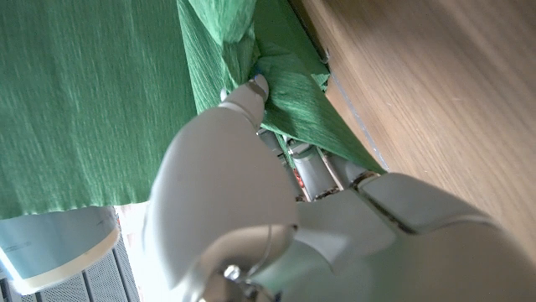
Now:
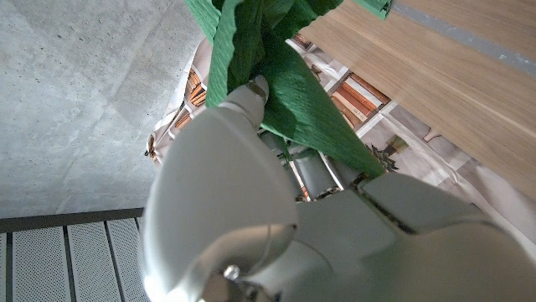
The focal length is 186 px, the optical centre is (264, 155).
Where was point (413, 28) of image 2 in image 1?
[340, 97]
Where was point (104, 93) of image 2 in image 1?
out of view
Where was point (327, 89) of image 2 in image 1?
hidden
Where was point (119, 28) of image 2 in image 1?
out of view
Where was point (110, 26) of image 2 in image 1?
out of view
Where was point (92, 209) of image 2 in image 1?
out of view
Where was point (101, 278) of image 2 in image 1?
out of view
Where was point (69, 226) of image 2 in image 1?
out of view
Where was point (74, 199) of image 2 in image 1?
out of view
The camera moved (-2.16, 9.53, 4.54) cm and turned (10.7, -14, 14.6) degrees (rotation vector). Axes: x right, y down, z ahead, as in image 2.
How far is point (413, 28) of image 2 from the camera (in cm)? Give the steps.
Match in image 1: (340, 97)
Lens distortion: small, but non-square pixels can throw off triangulation
Depth by eye ≈ 28.7 cm
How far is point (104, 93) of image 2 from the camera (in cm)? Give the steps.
Match in image 1: out of view, so can't triangulate
Depth by eye ≈ 86.5 cm
